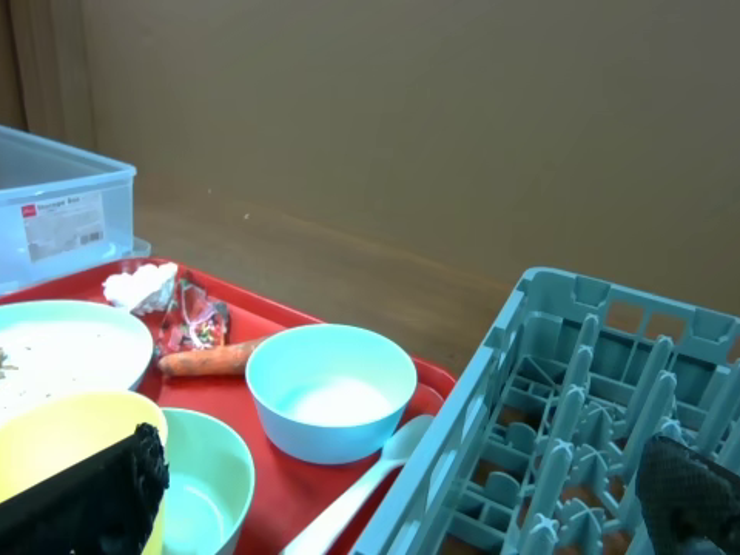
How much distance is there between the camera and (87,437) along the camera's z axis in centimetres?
25.8

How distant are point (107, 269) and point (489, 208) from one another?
43.8 cm

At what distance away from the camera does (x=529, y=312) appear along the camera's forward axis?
43.1cm

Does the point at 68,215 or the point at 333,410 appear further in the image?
the point at 68,215

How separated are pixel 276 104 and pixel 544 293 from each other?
1.627 ft

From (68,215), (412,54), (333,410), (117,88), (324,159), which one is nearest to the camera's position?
(333,410)

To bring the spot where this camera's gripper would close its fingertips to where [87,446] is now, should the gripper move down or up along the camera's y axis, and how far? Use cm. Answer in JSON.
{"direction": "down", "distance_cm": 5.0}

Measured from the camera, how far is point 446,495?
10.50 inches

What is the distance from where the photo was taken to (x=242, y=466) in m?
0.282

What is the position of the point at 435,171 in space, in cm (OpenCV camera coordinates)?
(8.5, -13.6, 63.7)

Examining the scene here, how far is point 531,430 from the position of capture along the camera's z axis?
0.346 meters

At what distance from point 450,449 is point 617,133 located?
41.5 cm

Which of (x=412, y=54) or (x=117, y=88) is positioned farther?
(x=117, y=88)

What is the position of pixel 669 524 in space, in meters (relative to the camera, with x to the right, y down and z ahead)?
(0.051, 0.042, 0.082)

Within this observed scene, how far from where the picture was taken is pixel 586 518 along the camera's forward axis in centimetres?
27.3

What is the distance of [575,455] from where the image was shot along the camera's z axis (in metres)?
0.330

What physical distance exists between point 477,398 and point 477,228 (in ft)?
1.164

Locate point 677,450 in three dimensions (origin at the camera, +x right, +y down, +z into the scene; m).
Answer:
(0.052, 0.029, 0.081)

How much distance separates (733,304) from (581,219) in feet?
0.588

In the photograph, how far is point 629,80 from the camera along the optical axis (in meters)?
0.490

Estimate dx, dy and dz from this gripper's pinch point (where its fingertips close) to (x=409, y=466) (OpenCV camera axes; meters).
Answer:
(0.011, 0.045, 0.116)

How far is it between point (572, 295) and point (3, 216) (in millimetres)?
507

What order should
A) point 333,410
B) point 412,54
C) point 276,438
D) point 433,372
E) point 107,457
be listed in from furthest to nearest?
1. point 412,54
2. point 433,372
3. point 333,410
4. point 276,438
5. point 107,457

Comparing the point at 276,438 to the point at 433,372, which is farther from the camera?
the point at 433,372

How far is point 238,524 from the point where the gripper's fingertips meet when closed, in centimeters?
18.1

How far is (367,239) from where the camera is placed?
0.728 metres

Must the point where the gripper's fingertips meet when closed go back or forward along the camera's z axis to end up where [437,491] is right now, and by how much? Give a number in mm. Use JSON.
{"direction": "forward", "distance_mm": 142}
